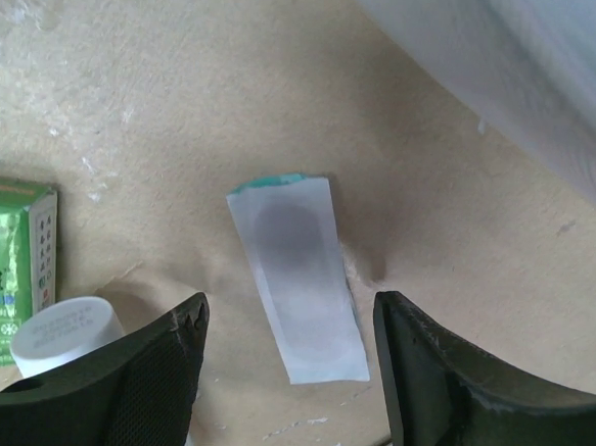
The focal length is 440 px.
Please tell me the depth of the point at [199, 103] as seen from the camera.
Roughly 0.129m.

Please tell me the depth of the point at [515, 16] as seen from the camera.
Roughly 0.115m.

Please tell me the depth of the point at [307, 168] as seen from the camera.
Roughly 0.138m.

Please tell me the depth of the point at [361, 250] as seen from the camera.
Roughly 0.151m.

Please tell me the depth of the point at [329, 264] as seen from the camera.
Roughly 0.150m.

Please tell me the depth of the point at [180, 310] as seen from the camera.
Roughly 0.128m.

